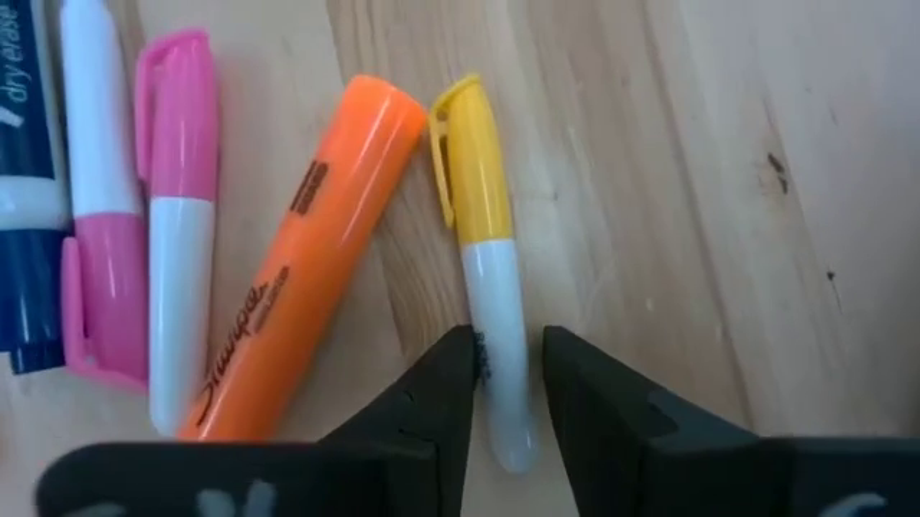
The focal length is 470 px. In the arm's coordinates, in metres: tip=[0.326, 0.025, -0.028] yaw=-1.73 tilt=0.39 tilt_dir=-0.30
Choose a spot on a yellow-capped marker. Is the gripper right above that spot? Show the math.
Yellow-capped marker: at (482, 259)
Where the gripper would land: (507, 340)
Error right in the image ≈ -0.008 m
Error up in the image ≈ 0.018 m
Image right, in the arm's axes = (cos(yaw), sin(yaw)) = (cos(-1.73), sin(-1.73)) = (-0.159, -0.987)
Image up, in the arm's axes = (-sin(yaw), cos(yaw)) = (0.987, -0.159)
Move = error right · image right + error up · image up = -0.008 · (-0.159, -0.987) + 0.018 · (0.987, -0.159) = (0.019, 0.005) m
Target = tip + move = (0.326, 0.025) + (0.019, 0.005) = (0.345, 0.030) m
Length of the move = √(0.019² + 0.005²) = 0.01965 m
Lined up (within 0.02 m)? 0.01965 < 0.02, so yes
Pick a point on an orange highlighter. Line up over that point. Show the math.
Orange highlighter: at (295, 259)
Where the gripper would land: (507, 340)
Error right in the image ≈ -0.041 m
Error up in the image ≈ 0.018 m
Image right, in the arm's axes = (cos(yaw), sin(yaw)) = (cos(-1.73), sin(-1.73)) = (-0.159, -0.987)
Image up, in the arm's axes = (-sin(yaw), cos(yaw)) = (0.987, -0.159)
Move = error right · image right + error up · image up = -0.041 · (-0.159, -0.987) + 0.018 · (0.987, -0.159) = (0.024, 0.038) m
Target = tip + move = (0.326, 0.025) + (0.024, 0.038) = (0.350, 0.063) m
Length of the move = √(0.024² + 0.038²) = 0.045 m
Already lined up (within 0.02 m)? 0.045 ≥ 0.02, so no
